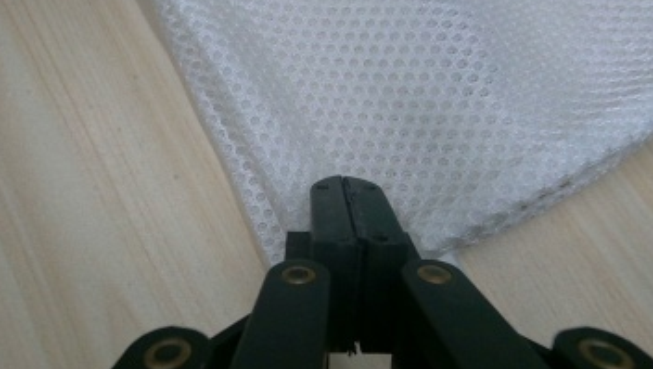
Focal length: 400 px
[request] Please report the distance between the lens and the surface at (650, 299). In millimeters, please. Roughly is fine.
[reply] roughly 115 millimeters
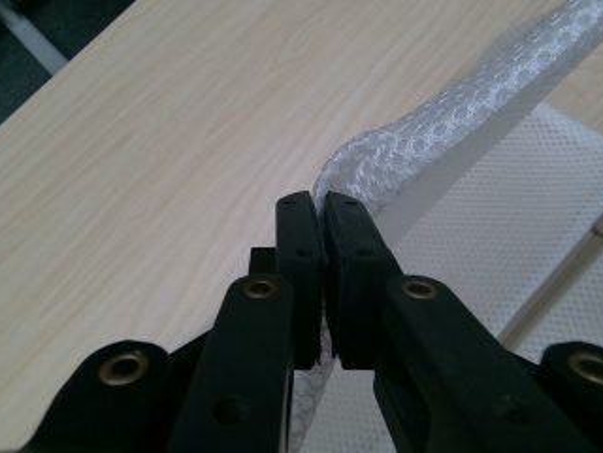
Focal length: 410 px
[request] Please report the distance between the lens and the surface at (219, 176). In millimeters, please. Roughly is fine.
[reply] roughly 299 millimeters
